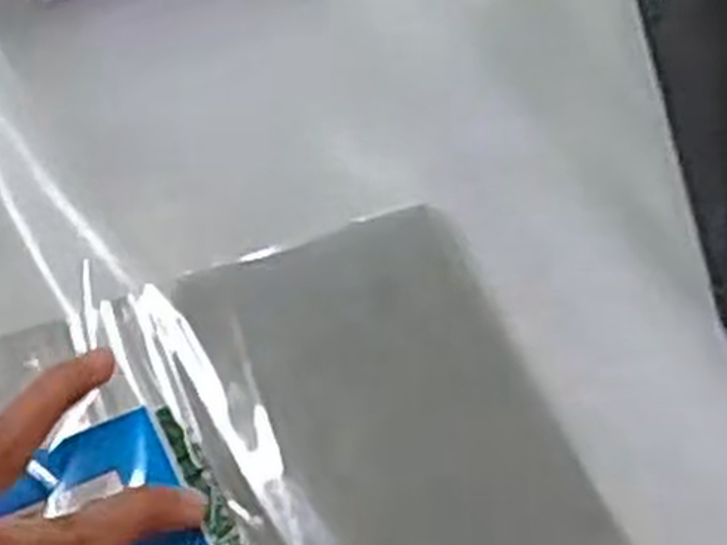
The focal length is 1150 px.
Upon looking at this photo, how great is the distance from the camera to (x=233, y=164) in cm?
47.3

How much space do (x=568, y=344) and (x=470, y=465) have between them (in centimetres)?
6.0

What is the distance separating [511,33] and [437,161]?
0.079m

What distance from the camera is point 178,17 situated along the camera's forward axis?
0.502 metres

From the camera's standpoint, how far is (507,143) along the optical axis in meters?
0.491

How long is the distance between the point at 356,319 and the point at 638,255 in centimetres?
10.9

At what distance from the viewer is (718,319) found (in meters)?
0.471

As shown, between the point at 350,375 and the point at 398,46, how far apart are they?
0.155 metres

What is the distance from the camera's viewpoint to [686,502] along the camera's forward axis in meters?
0.438

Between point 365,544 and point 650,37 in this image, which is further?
point 650,37

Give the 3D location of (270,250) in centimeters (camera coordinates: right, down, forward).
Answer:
(-3.7, -0.8, 45.3)

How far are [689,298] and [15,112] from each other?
0.870 ft

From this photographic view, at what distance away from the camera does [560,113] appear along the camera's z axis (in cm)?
50.5

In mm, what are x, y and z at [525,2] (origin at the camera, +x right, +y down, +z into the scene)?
(67, -119, 533)

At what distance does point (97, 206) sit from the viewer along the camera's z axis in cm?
44.9

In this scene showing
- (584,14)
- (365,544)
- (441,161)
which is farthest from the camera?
(584,14)

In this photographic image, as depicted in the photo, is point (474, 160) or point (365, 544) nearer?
point (365, 544)

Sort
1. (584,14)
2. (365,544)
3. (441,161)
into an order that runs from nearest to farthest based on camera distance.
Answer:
1. (365,544)
2. (441,161)
3. (584,14)

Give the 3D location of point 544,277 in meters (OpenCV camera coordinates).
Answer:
(0.063, 0.001, 0.463)

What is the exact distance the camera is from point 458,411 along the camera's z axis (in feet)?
1.429

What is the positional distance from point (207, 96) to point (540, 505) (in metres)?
0.203

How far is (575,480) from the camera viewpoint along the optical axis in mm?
433
